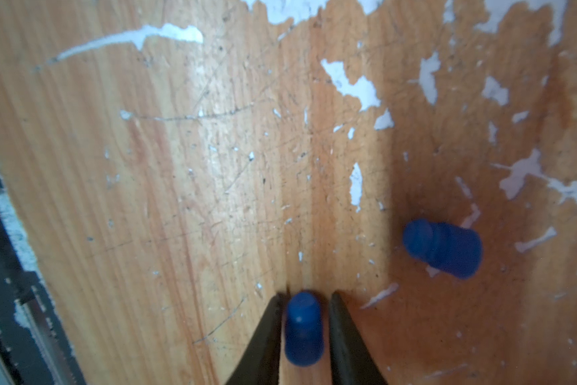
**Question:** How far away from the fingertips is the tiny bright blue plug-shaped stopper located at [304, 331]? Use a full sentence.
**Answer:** Distance from the claw tips to the tiny bright blue plug-shaped stopper located at [304, 331] is estimated at 0.4 inches.

